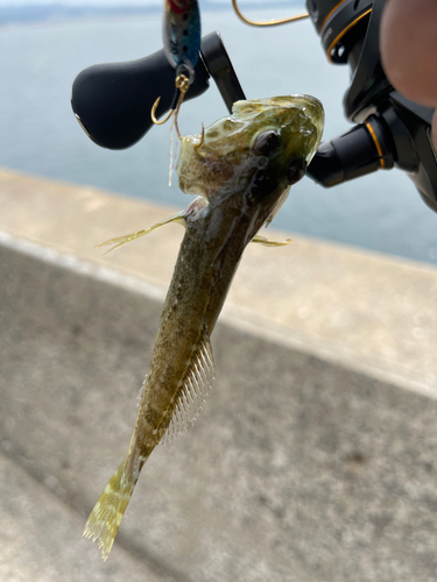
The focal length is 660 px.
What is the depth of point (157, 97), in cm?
20.7
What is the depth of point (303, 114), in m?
0.18
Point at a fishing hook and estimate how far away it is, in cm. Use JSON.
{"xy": [174, 111], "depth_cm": 17.7}
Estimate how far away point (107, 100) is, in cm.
20.0
